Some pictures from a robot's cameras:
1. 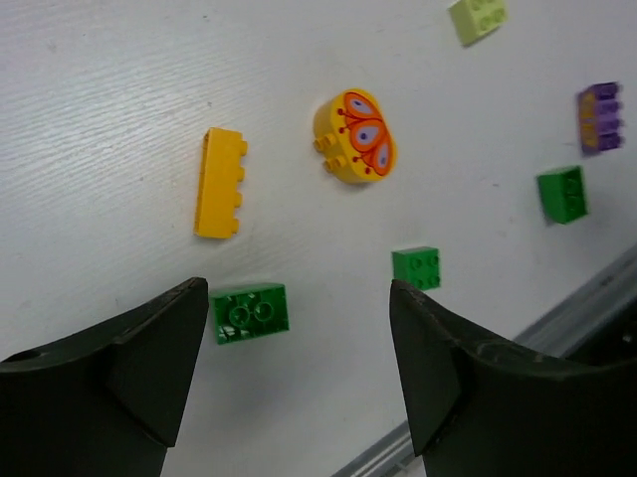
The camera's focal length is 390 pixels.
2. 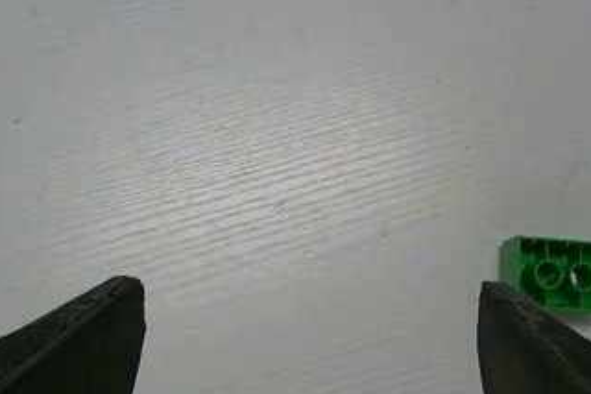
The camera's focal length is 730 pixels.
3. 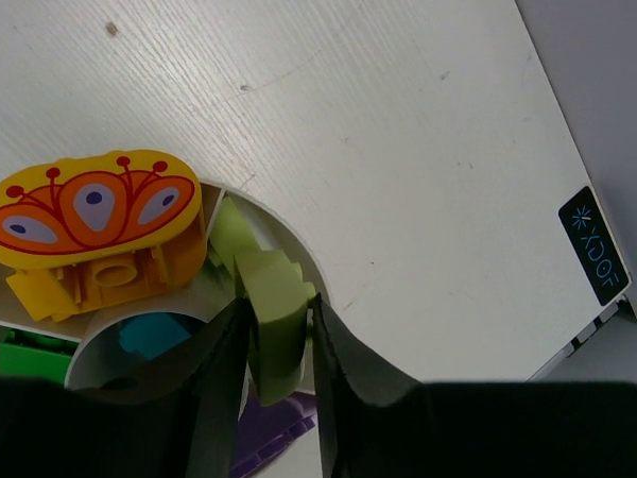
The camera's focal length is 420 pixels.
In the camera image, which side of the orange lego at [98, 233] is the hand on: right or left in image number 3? right
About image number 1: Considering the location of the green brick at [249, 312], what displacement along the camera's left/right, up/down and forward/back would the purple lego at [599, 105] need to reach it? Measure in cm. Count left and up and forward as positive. (+30.8, -17.4, -10.9)
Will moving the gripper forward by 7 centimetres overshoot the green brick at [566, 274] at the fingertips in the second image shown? No
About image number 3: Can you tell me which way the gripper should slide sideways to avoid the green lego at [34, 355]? right
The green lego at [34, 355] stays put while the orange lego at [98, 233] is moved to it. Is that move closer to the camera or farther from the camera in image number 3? farther
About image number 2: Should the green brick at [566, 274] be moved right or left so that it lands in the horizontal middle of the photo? left
